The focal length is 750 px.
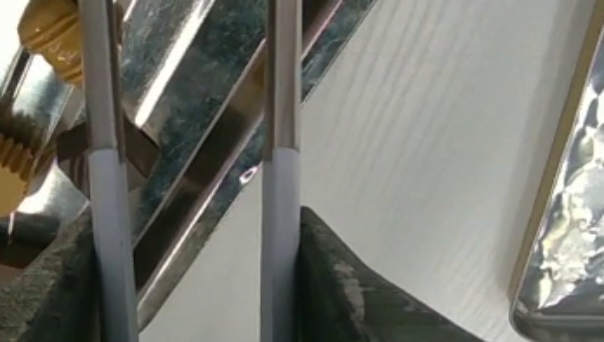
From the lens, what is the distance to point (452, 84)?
255 mm

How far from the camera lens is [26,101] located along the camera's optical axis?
0.804ft

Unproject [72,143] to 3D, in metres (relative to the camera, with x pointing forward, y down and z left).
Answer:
(0.249, -0.009, 0.079)

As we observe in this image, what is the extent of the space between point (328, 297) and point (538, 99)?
18.3 cm

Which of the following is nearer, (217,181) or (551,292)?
(217,181)

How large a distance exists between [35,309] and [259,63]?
16.3 cm

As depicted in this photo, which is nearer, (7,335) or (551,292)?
(7,335)

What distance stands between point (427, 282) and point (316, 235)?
0.652 ft

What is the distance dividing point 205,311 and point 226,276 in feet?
0.074

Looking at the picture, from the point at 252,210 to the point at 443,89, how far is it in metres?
0.083

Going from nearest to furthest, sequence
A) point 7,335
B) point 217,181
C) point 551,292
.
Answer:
point 7,335
point 217,181
point 551,292

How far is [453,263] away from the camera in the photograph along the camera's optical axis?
30.6 cm

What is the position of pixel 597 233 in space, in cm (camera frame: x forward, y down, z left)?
(29.7, 2.3, -10.9)

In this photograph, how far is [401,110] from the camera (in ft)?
0.853

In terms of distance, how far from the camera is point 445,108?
261mm

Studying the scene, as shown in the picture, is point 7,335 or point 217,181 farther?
point 217,181

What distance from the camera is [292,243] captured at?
0.394 ft

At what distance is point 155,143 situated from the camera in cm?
26.1

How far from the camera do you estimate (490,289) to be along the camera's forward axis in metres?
0.316

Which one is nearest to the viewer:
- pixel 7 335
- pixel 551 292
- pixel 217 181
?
pixel 7 335

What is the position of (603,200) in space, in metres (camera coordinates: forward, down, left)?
(0.287, 0.010, -0.108)

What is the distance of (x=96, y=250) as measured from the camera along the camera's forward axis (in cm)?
11.4
